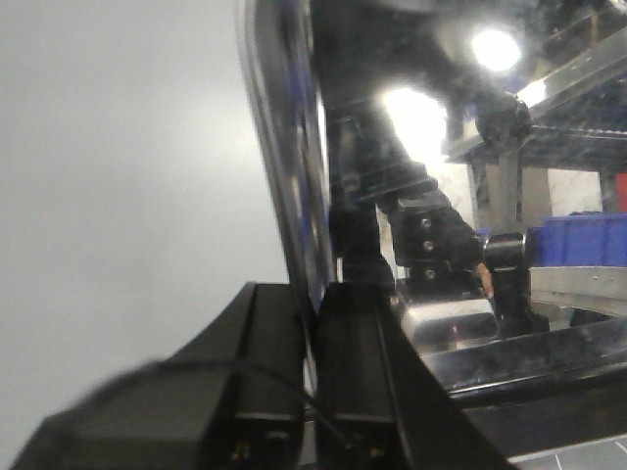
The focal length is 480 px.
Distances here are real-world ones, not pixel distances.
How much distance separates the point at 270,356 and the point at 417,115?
137 millimetres

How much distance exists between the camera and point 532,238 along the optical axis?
0.19 metres

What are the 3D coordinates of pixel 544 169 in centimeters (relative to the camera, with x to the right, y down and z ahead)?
(10.1, -1.7, 20.3)

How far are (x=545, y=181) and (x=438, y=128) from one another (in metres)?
0.05

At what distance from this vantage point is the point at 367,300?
0.357ft

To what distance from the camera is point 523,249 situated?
0.19 metres

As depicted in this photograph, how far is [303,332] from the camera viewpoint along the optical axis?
99mm

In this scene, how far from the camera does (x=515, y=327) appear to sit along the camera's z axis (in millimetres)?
203

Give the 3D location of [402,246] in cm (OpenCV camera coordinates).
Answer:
(4.0, 1.4, 19.5)

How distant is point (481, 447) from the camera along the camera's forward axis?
0.211 feet

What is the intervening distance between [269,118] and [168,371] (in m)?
0.05

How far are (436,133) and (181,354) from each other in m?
0.15

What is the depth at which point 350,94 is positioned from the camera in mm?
192

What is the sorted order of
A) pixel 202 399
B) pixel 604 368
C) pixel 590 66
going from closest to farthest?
pixel 202 399 → pixel 590 66 → pixel 604 368

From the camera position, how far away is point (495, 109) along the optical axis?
0.19 m

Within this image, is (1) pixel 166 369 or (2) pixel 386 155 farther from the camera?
(2) pixel 386 155

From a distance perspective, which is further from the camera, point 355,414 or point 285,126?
point 285,126
